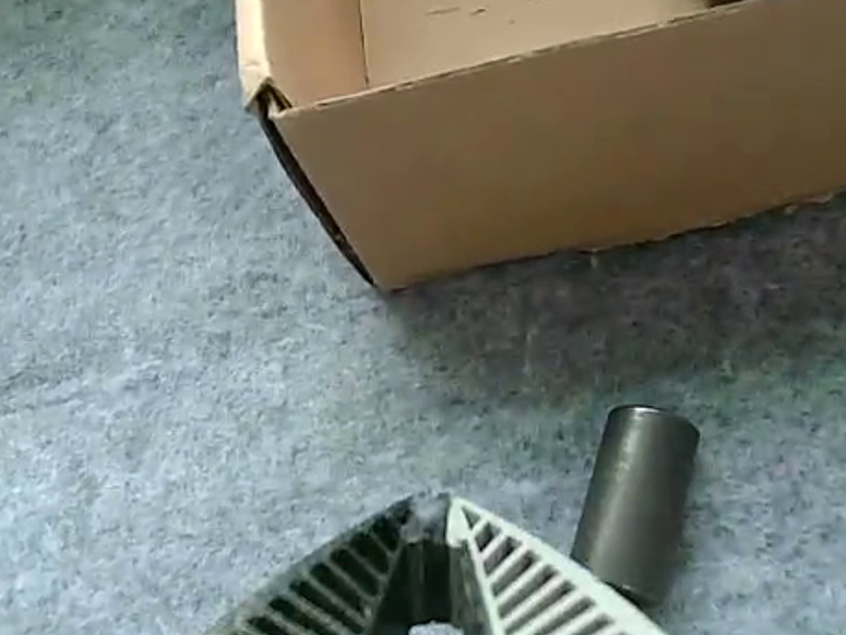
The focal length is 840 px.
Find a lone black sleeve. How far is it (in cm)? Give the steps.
Location: (640, 497)
Edge pixels: (589, 492), (683, 518)
Size in pixels = sqrt((683 - 589)**2 + (518 - 492)**2) = 98 px
Real size ~ 1.7 cm
Depth = focal length * real size / size in pixels = 840 * 1.7 / 98 = 14.6 cm
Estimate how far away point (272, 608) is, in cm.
9.8
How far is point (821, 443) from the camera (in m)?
0.15
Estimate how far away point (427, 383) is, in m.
0.17
